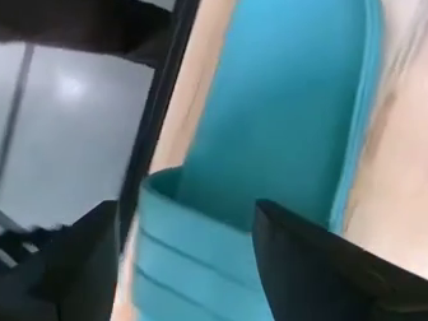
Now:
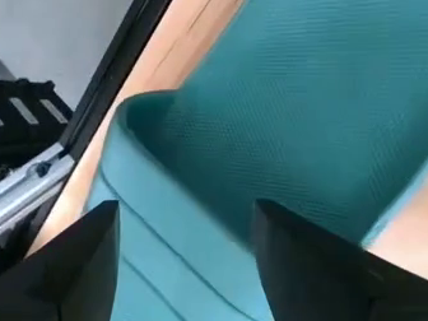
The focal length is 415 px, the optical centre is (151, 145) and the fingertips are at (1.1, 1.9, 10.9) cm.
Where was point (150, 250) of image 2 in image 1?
[182, 270]
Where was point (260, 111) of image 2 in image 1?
[238, 157]
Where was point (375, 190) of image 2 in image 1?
[324, 185]
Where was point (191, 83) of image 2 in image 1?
[190, 153]
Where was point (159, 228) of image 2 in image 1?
[188, 249]
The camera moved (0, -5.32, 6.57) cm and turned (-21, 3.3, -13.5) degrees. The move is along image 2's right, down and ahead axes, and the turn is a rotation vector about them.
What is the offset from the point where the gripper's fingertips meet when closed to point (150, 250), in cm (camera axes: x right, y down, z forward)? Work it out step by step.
In image 1: (182, 270)
Lens distortion: small
Corrected for the turn = (182, 270) rotated by (21, -3.3, 13.5) degrees = (146, 116)
Disparity in y = 116 - 250 = -134 px
Pixels from centre = 116 - 145 = -29 px
Depth = (focal length * move down - pixels from centre * move ahead) / disparity = (415 * (-5.32) - (-29) * 6.57) / (-134) = (-2207.8 - (-190.53)) / (-134) = -2017.27 / (-134) = 15.1 cm
Right of the camera = (x - centre x) * depth / focal length = (150 - 151) * 15.1 / 415 = 0.0 cm
Down from the camera = (y - centre y) * depth / focal length = (250 - 145) * 15.1 / 415 = 3.8 cm
Offset = (right, down, depth) - fingertips = (0.0, 3.8, 15.1) - (1.1, 1.9, 10.9) = (-1.1, 1.9, 4.2) cm
Would the fingertips close on that exact spot? no
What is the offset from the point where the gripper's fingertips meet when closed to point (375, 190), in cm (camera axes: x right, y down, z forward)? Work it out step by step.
In image 1: (324, 185)
Lens distortion: small
Corrected for the turn = (324, 185) rotated by (21, -3.3, 13.5) degrees = (303, 69)
Disparity in y = 69 - 190 = -121 px
Pixels from centre = 69 - 145 = -76 px
Depth = (focal length * move down - pixels from centre * move ahead) / disparity = (415 * (-5.32) - (-76) * 6.57) / (-121) = (-2207.8 - (-499.32)) / (-121) = -1708.48 / (-121) = 14.1 cm
Right of the camera = (x - centre x) * depth / focal length = (375 - 151) * 14.1 / 415 = 7.6 cm
Down from the camera = (y - centre y) * depth / focal length = (190 - 145) * 14.1 / 415 = 1.5 cm
Offset = (right, down, depth) - fingertips = (7.6, 1.5, 14.1) - (1.1, 1.9, 10.9) = (6.5, -0.4, 3.2) cm
Would the fingertips close on that exact spot? no
